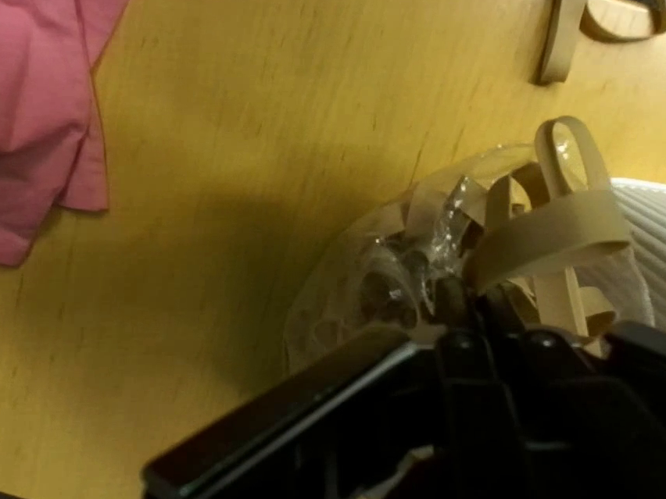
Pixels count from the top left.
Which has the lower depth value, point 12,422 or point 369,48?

Point 369,48

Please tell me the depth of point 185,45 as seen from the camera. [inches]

14.2 inches

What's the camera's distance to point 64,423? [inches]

17.3 inches

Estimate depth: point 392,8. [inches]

13.3 inches

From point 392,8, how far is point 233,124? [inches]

4.7 inches

